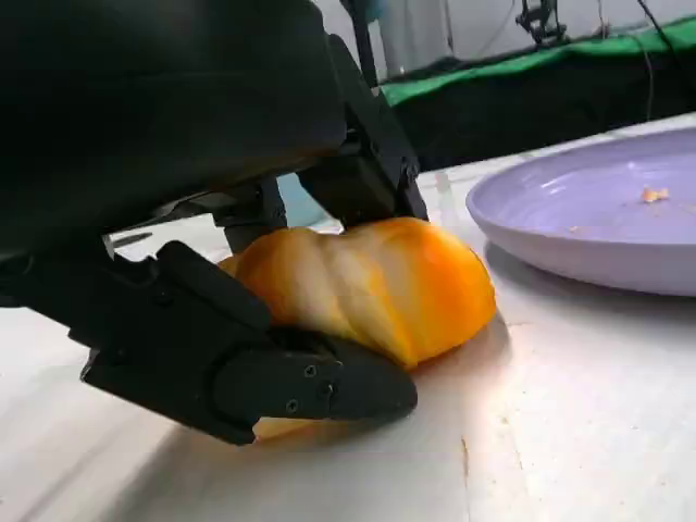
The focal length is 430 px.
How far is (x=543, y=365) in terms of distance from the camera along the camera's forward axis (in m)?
0.13

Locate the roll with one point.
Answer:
(370, 283)

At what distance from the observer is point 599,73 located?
0.67 meters

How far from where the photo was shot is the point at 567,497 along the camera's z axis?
0.09 m

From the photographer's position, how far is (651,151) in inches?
10.07

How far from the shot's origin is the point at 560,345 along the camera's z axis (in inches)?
5.39

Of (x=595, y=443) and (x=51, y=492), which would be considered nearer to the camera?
(x=595, y=443)

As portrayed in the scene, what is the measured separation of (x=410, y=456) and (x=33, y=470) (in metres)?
0.13

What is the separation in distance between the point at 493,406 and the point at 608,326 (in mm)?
53

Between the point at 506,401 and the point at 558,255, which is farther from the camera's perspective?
the point at 558,255

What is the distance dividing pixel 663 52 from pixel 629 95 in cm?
7.3

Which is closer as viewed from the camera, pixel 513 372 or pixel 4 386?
pixel 513 372

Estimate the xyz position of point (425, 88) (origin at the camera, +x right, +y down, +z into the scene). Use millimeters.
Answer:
(125, -305, 744)

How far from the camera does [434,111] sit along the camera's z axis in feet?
2.46

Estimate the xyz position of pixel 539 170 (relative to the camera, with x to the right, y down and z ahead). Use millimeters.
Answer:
(114, -57, 261)

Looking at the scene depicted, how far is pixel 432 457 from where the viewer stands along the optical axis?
0.11 metres

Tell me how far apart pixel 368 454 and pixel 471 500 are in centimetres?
3.0

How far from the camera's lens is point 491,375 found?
132 mm
